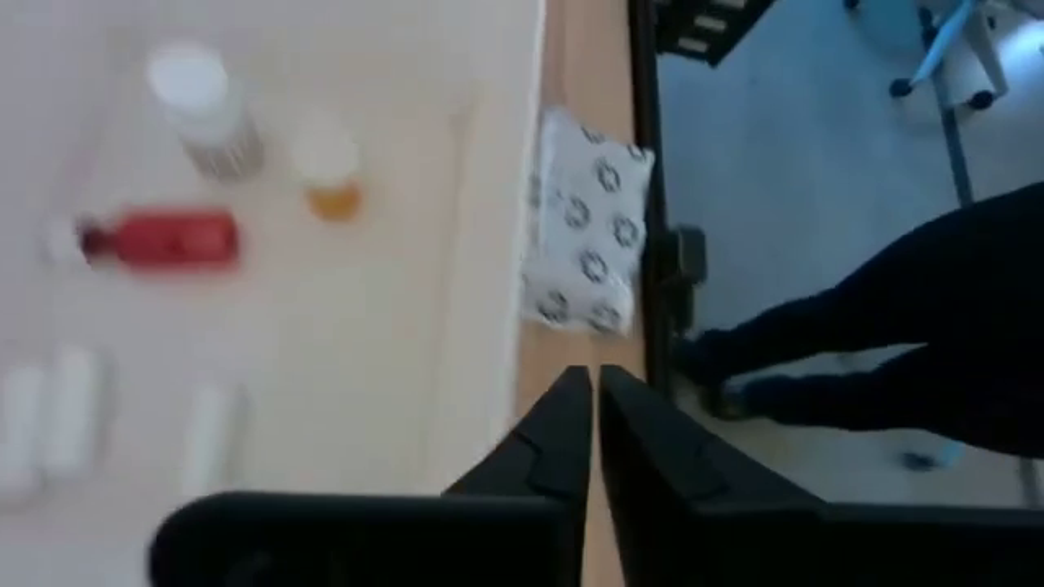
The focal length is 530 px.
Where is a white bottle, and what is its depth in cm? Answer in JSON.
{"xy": [201, 98], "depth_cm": 31.6}
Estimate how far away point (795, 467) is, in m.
1.295
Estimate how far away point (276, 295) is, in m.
0.384
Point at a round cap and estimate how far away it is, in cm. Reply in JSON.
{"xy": [186, 67], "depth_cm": 31.8}
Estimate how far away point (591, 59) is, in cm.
52.4
